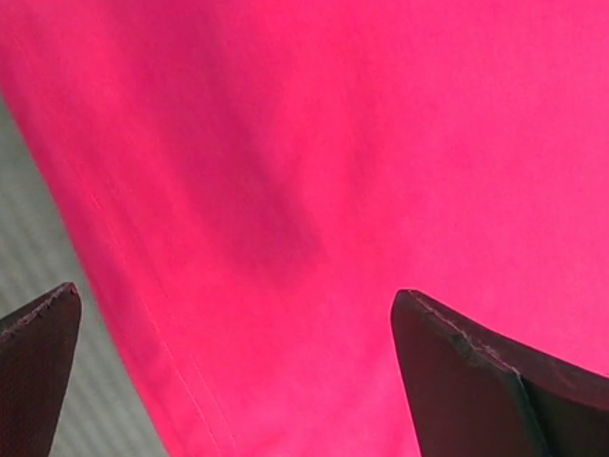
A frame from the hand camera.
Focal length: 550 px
Of the surface at (97, 399) and the surface at (38, 150), the camera is closer to the surface at (38, 150).
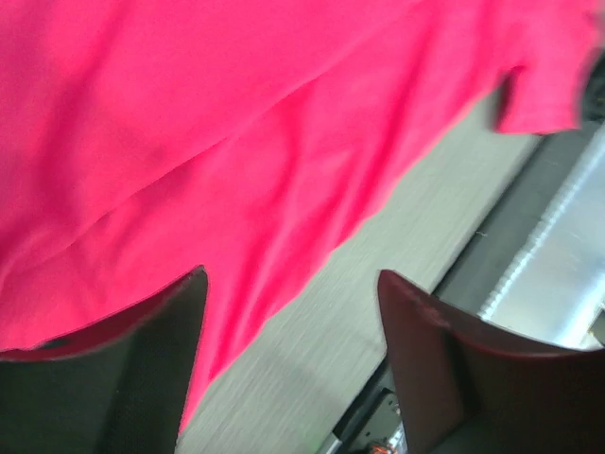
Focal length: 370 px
Of the surface at (430, 58) and the surface at (155, 229), the camera is closer to the surface at (155, 229).
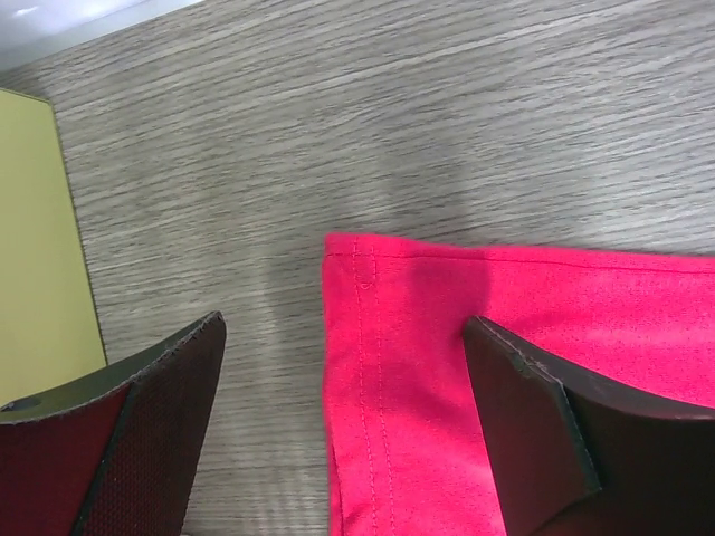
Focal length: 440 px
Of the surface at (629, 143) and the surface at (631, 513), the camera is closer to the surface at (631, 513).
